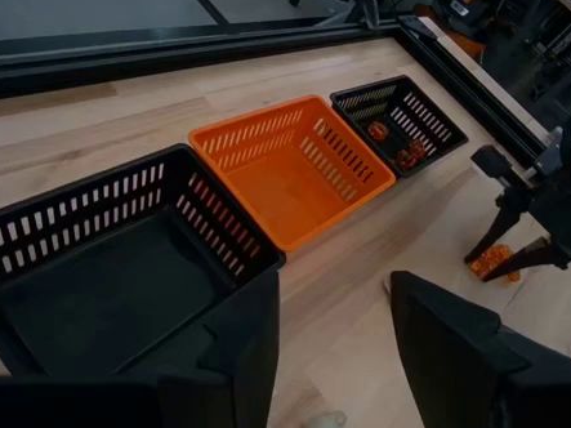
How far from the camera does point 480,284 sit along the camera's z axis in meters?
0.428

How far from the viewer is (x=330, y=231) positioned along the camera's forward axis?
0.386 metres

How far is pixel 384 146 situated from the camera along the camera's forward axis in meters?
0.494

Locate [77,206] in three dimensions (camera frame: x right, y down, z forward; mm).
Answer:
(-126, -4, 259)

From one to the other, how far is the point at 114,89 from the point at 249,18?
74.32 inches

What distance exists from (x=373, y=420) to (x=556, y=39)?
3.490 metres

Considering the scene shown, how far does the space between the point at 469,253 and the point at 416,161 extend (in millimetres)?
129

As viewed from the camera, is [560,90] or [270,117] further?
[560,90]

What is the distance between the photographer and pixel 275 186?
0.386 m

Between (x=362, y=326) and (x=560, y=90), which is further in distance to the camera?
(x=560, y=90)

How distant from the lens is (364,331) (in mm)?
336

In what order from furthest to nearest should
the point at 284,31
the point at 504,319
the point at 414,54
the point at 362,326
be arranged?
the point at 414,54, the point at 284,31, the point at 504,319, the point at 362,326

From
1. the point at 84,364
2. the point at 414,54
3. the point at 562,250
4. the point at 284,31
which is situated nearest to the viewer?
the point at 84,364

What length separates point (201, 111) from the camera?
1.335 ft

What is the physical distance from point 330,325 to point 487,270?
0.207 m

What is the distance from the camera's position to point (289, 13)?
7.415 ft

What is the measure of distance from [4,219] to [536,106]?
3.256 m

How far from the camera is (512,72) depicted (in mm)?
2949

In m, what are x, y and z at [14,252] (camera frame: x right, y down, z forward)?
(-0.155, 0.022, 0.244)

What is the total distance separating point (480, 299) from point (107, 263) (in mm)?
347

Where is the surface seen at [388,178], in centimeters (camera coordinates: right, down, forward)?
(9.3, -3.2, 37.2)

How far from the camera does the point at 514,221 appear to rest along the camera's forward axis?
0.397m

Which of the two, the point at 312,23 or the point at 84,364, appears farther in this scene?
the point at 312,23
